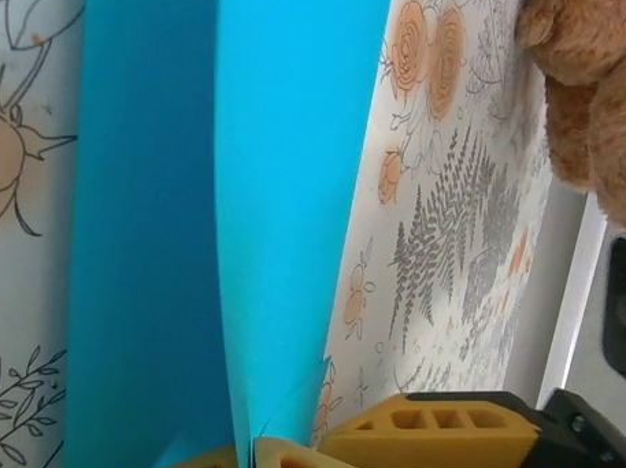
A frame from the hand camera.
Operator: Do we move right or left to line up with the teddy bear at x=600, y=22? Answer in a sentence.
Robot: To center on the teddy bear at x=600, y=22, the arm must translate right.
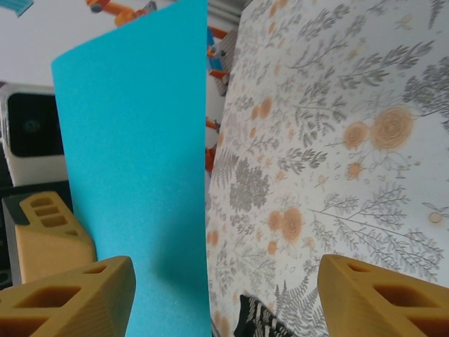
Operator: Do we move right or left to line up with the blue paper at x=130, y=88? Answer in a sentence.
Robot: To center on the blue paper at x=130, y=88, the arm must translate left.
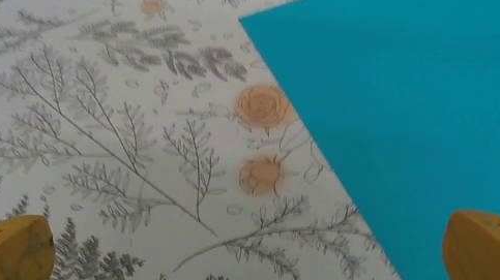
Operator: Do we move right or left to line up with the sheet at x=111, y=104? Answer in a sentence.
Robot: To center on the sheet at x=111, y=104, the arm must translate left.
